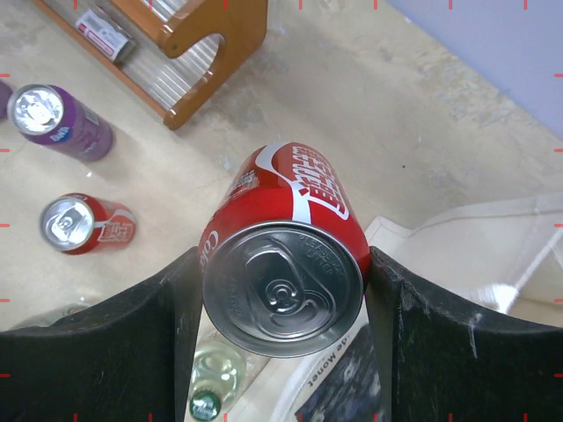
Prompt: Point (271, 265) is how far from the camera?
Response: That's 0.124 m.

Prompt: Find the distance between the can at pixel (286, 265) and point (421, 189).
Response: The distance is about 0.431 m.

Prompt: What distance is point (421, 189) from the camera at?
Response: Approximately 0.503 m.

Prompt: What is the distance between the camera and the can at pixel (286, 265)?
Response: That's 0.124 m.

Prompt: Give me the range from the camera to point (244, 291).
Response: 0.129 m or so.

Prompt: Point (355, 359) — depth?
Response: Its depth is about 0.368 m.

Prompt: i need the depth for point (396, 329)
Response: Its depth is about 0.097 m.

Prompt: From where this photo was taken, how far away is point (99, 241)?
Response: Maybe 0.361 m.

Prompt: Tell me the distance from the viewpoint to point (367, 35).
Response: Close to 0.513 m.

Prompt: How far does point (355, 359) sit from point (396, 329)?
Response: 0.300 m or so.

